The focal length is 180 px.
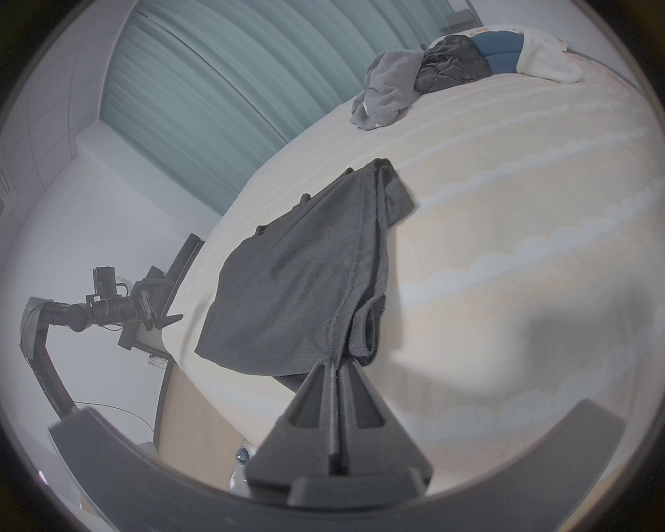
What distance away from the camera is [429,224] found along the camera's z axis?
122 millimetres

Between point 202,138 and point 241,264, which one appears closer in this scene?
point 241,264

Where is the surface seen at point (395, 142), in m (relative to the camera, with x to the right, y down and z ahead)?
(0.089, -0.174, 0.214)

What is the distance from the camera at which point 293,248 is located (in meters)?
0.177

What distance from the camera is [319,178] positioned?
1.002 feet

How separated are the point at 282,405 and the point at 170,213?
270.6 centimetres

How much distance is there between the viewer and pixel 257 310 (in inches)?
6.78

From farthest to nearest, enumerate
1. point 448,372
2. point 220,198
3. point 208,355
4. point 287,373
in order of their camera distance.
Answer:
point 220,198
point 208,355
point 287,373
point 448,372

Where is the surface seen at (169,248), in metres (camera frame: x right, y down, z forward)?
(-2.194, -0.247, 1.911)

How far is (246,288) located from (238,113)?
5.839ft

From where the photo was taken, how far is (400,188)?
138 mm

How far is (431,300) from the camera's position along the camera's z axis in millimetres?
95

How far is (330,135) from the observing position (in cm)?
45.7

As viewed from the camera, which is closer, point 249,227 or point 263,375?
point 263,375

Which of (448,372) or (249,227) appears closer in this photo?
(448,372)

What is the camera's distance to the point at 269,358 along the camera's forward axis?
0.135 metres

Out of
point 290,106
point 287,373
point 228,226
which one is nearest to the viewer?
point 287,373

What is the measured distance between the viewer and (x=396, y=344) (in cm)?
9.4

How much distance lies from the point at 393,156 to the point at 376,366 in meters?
0.228

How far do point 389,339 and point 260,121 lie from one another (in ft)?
5.960

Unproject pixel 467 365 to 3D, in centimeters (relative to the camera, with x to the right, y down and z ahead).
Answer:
(6.4, 4.7, 6.7)

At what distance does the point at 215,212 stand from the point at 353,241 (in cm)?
277.4

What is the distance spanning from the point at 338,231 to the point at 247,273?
0.468 feet
